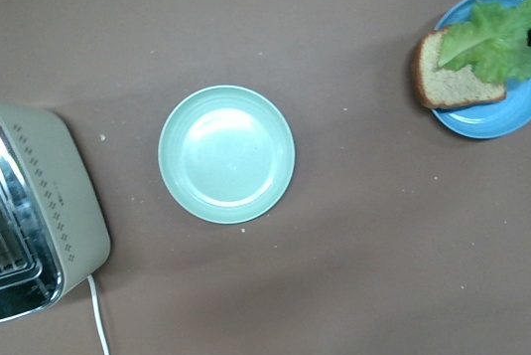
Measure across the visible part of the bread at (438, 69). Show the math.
Physical size ~ 11.7 cm
Endpoints: (416, 46), (472, 104)
Apparent size = sqrt((472 - 416)**2 + (104 - 46)**2) = 81 px
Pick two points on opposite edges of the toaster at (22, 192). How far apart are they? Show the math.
Physical size ~ 25.0 cm
Endpoints: (22, 106), (22, 315)
Apparent size = 315 - 106 = 209 px
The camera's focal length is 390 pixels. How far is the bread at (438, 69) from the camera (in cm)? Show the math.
Distance = focal length * physical size / apparent size = 390 * 11.7 / 81 = 56.3 cm
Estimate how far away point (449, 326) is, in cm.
65.8
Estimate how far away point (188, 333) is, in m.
0.647
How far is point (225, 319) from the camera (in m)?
0.643
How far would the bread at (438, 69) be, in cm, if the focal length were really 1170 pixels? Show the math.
Distance = focal length * physical size / apparent size = 1170 * 11.7 / 81 = 169.0 cm
